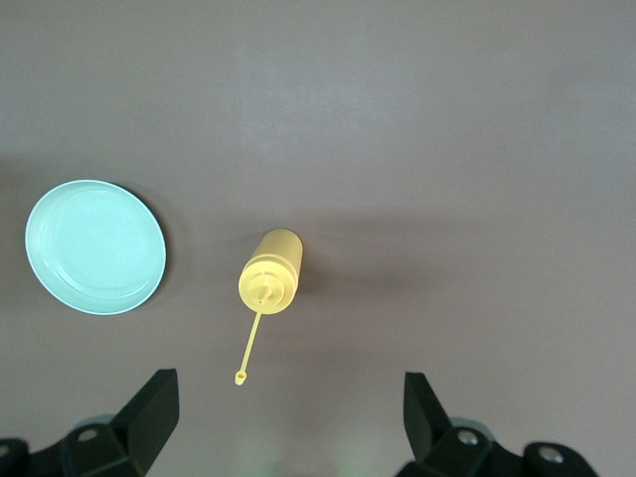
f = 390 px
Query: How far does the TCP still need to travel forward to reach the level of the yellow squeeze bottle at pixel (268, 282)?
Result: 0.24 m
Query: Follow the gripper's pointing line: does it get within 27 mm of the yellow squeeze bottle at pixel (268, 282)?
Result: No
